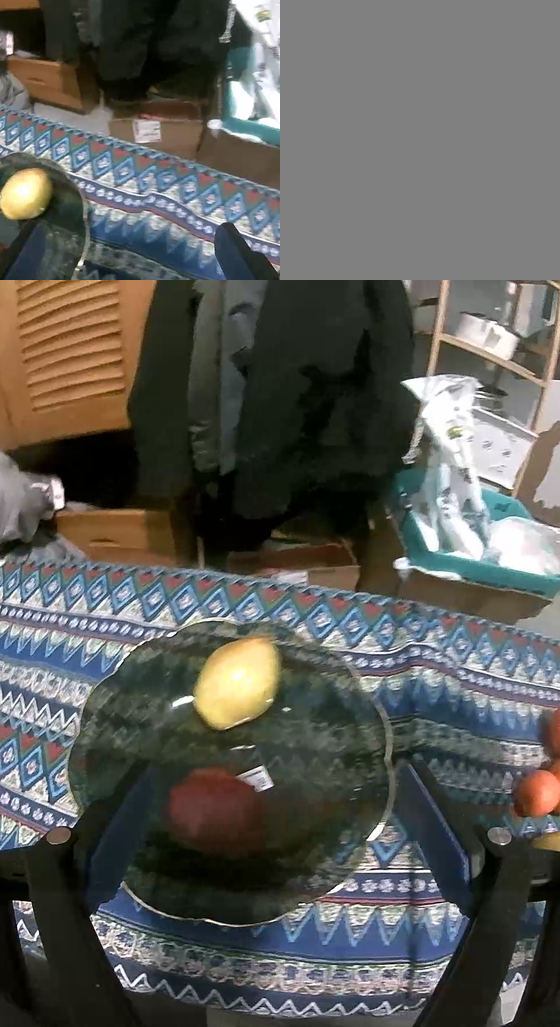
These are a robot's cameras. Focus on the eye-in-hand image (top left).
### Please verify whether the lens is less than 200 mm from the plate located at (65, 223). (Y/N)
N

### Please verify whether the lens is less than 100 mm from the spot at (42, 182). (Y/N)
N

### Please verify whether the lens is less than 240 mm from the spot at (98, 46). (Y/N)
N

